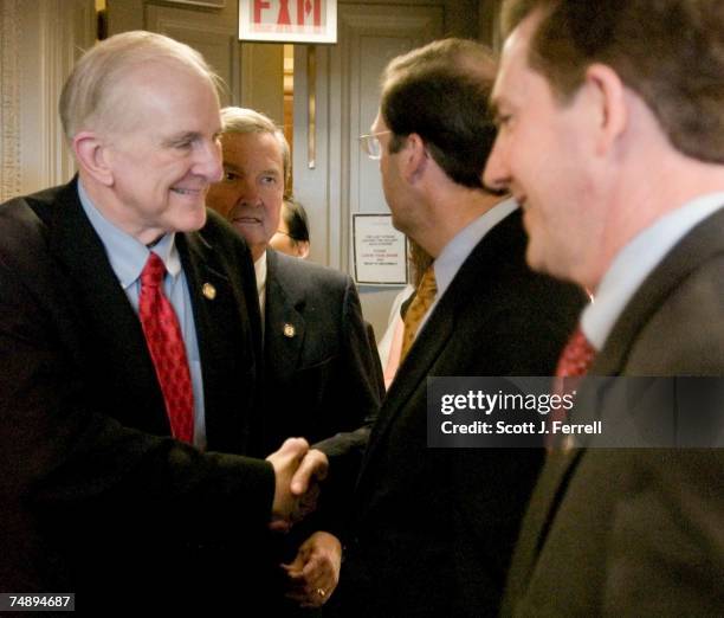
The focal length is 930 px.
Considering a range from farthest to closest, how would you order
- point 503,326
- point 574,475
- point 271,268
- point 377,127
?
point 271,268 > point 377,127 > point 503,326 > point 574,475

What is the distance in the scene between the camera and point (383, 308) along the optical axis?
157 inches

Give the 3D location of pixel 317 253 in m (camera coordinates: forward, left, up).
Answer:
(3.99, 0.19, 0.24)

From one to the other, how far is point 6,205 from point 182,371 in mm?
340

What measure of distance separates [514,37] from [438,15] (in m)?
3.36

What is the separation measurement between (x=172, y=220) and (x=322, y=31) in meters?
2.29

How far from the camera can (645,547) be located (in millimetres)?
543

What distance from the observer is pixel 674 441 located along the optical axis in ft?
1.81

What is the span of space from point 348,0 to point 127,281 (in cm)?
289

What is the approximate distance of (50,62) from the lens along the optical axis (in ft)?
10.1

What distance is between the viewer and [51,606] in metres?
1.20

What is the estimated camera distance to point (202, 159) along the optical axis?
53.3 inches

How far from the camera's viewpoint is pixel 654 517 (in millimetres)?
540

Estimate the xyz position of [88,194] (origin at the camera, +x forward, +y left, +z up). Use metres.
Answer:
(1.35, 0.40, 0.17)

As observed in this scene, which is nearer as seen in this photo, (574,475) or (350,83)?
(574,475)

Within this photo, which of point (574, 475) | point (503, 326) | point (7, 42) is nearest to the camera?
point (574, 475)

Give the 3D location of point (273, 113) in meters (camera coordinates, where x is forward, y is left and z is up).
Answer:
(3.86, 0.37, 0.82)

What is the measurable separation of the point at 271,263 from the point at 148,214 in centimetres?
46

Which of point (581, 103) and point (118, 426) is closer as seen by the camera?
point (581, 103)

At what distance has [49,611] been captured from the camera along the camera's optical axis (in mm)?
1199

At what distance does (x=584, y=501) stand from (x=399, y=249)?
335 centimetres

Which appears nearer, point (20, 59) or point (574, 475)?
point (574, 475)

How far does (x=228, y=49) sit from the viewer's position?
381 centimetres
